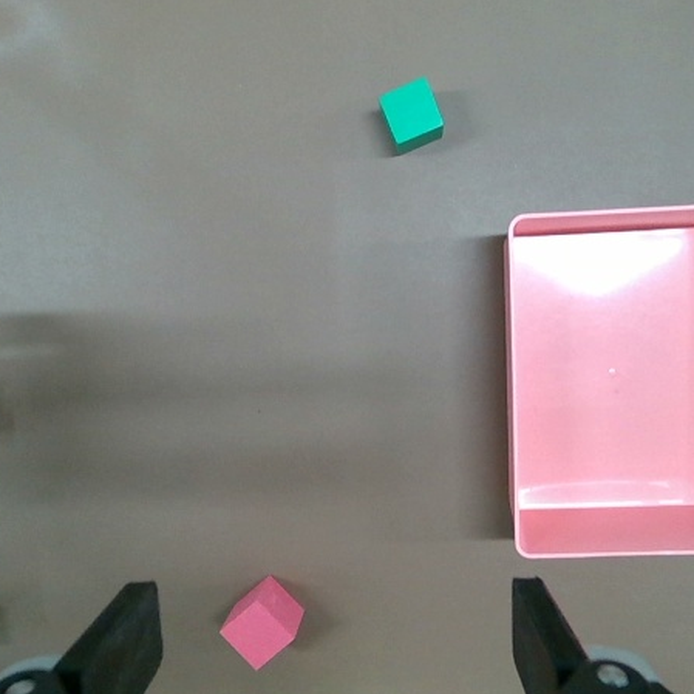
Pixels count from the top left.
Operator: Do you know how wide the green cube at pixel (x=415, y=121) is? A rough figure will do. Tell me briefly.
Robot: roughly 5 cm
